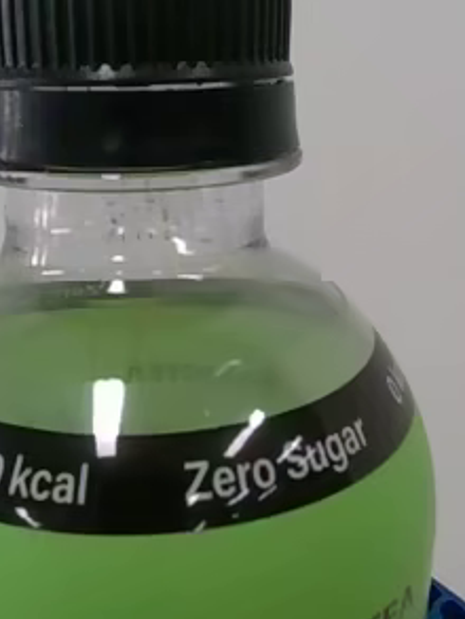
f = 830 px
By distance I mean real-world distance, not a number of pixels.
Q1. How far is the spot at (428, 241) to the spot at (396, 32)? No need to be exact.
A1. They're about 0.06 metres apart.

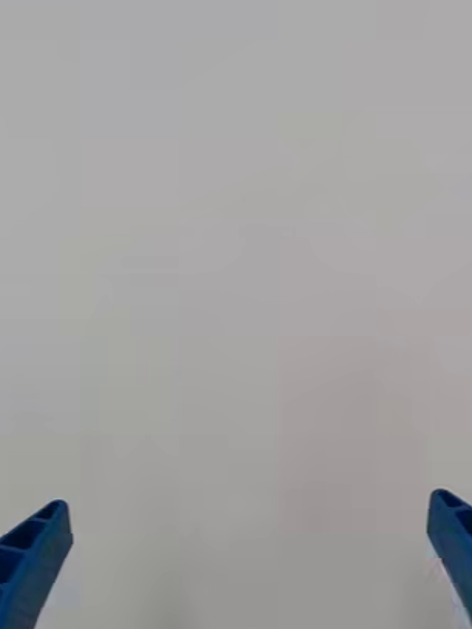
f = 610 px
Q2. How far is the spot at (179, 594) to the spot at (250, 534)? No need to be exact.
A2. They're about 0.03 metres apart.

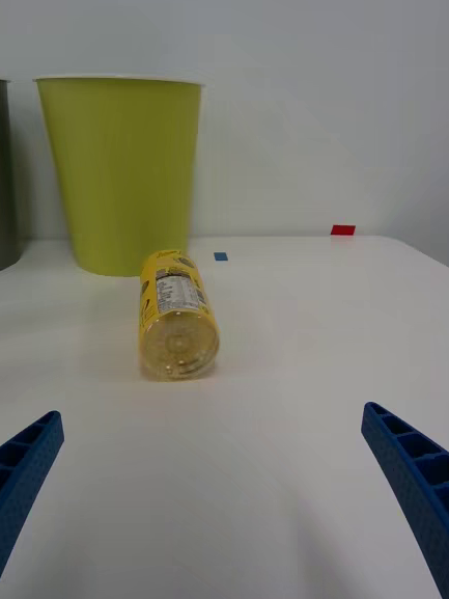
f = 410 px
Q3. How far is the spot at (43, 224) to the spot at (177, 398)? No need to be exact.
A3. They're about 0.46 metres apart.

